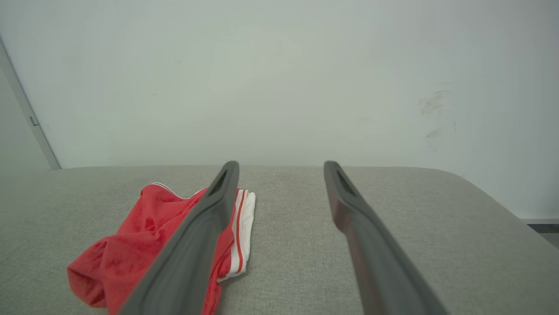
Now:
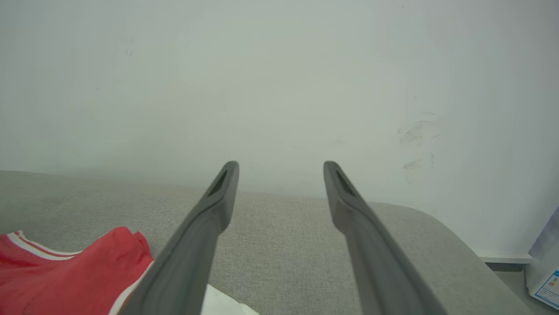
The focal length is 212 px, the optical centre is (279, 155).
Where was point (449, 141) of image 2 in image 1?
[469, 108]
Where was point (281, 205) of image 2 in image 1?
[316, 169]
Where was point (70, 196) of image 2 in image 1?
[152, 171]
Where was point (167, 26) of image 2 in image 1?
[208, 30]
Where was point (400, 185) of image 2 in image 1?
[424, 153]
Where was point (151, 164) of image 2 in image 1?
[200, 149]
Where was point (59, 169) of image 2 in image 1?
[125, 160]
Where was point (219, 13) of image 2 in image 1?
[251, 14]
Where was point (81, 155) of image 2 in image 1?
[143, 147]
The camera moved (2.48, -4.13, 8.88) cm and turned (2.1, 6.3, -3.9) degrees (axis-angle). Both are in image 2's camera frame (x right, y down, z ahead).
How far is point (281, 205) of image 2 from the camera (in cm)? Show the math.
Same point in image 1: (316, 169)
Lens distortion: small
With the camera's turn undone = (316, 169) rotated by (-2.1, -6.3, 3.9) degrees = (291, 178)
Shift in y = 178 - 205 = -27 px
Pixels from centre = 178 - 155 = 23 px
Depth = (focal length * move down - pixels from centre * move ahead) / shift = (212 * (-4.13) - 23 * 8.88) / (-27) = (-875.56 - 204.24) / (-27) = -1079.8 / (-27) = 40.0 cm
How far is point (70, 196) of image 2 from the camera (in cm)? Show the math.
Same point in image 1: (152, 171)
Lens distortion: too large to triangulate
Depth ~ 35.8 cm
